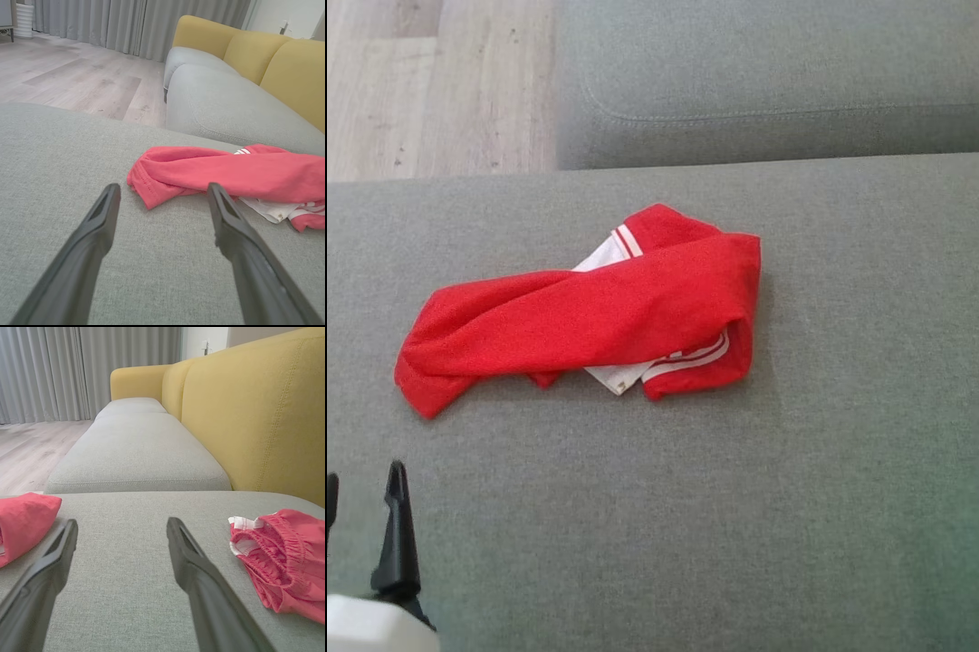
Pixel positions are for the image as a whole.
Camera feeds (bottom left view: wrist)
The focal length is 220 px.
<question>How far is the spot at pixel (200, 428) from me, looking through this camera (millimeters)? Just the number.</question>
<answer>1094</answer>
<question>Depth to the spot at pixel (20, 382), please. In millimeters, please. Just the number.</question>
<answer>3261</answer>
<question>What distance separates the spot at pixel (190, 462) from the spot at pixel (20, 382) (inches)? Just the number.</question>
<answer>150.2</answer>
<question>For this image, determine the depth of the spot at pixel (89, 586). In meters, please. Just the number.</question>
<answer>0.235</answer>
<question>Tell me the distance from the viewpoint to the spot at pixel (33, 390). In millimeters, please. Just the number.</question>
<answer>3338</answer>
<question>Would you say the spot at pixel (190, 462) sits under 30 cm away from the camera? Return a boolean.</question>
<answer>False</answer>
